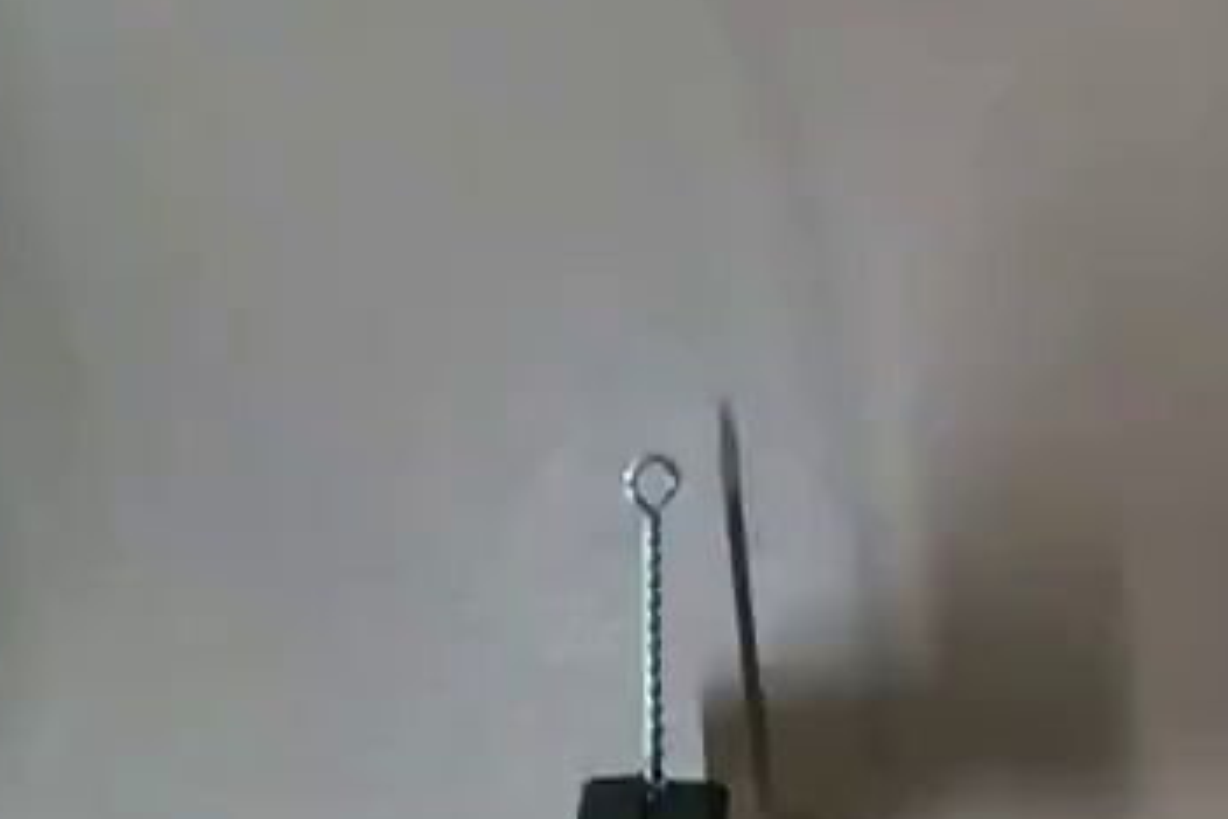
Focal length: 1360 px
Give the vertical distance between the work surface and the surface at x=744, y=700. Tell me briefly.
It's 0.0 inches up.
